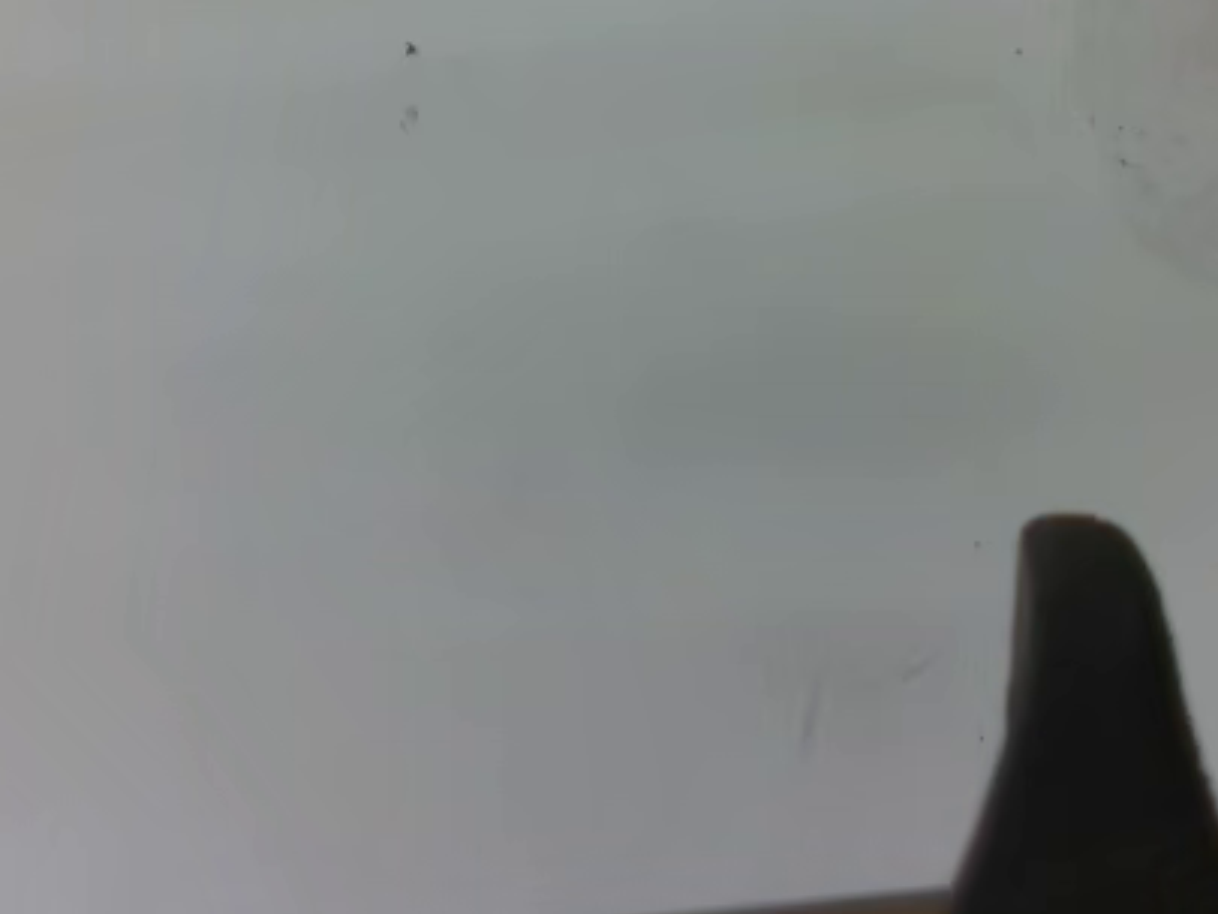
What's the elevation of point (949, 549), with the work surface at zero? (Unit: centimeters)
0.0 cm

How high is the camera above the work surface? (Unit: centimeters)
42.7 cm

